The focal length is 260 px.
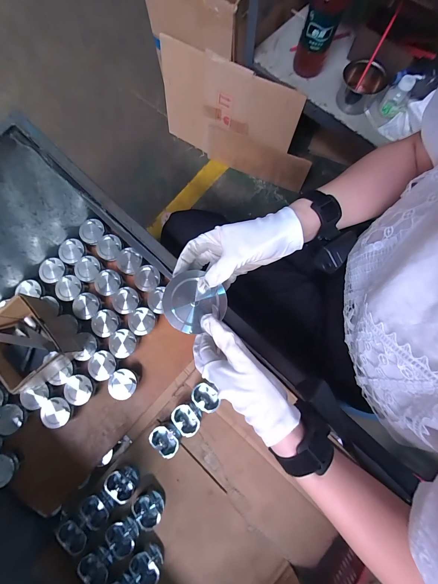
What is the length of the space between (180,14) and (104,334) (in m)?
1.013

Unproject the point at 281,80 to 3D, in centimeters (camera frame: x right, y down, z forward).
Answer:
(21.0, -71.1, 88.1)

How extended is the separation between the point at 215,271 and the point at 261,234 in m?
0.067

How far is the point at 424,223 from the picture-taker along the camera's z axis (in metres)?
0.261

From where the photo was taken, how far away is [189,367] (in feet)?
2.454

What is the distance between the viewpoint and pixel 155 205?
1264 mm

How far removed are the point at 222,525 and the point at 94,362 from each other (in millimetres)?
531

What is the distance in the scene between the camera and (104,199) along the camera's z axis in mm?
451

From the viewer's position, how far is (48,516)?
0.682m

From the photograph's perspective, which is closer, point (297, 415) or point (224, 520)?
point (297, 415)

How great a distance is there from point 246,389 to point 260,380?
0.057 feet

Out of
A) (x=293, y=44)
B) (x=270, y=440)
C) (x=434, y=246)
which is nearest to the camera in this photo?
(x=434, y=246)

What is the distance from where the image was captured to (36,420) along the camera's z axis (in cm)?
76.0

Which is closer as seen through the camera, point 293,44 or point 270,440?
point 270,440

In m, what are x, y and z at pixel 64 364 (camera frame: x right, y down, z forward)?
(-0.414, 0.194, 0.703)

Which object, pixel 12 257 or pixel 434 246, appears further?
pixel 12 257

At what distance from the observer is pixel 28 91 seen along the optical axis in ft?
4.658

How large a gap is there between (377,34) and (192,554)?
58.61 inches

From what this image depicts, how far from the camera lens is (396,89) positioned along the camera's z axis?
0.754 metres

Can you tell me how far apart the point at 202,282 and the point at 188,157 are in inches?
44.10

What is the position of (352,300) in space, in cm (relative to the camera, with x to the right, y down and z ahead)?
(17.7, 1.1, 34.8)

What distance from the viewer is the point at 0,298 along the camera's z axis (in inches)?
29.29

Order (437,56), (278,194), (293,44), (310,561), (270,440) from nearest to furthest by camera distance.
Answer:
(270,440) < (310,561) < (437,56) < (293,44) < (278,194)
